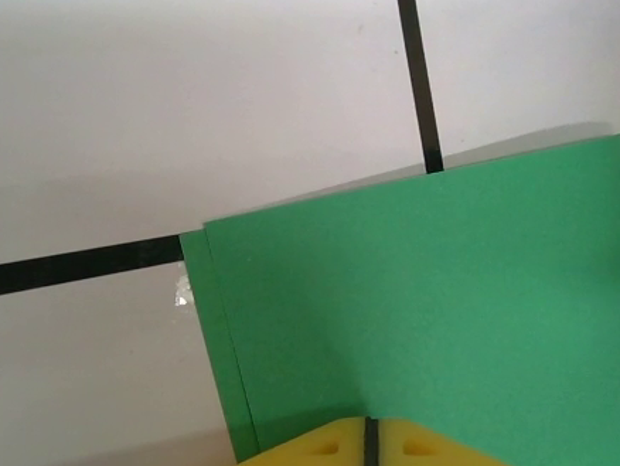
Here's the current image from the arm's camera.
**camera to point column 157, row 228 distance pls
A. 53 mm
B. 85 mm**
B. 85 mm

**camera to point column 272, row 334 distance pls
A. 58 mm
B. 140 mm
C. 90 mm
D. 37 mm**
C. 90 mm

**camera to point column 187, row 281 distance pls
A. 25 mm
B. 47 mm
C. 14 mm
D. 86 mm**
D. 86 mm

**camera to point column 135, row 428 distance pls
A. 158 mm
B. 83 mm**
B. 83 mm

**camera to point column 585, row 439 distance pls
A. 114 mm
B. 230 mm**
A. 114 mm

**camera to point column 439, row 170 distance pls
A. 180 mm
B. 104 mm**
B. 104 mm

